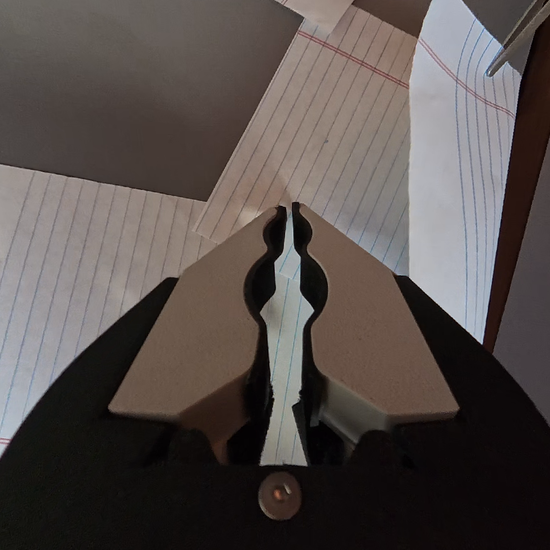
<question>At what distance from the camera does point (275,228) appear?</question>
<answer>11.9 centimeters</answer>
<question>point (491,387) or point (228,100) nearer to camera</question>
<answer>point (491,387)</answer>
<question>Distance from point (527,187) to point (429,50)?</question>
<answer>7.7 centimeters</answer>
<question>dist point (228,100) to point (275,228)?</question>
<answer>7.4 centimeters</answer>
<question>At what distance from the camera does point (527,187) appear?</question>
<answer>16.1 centimeters</answer>
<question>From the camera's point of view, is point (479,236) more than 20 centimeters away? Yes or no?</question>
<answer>no</answer>
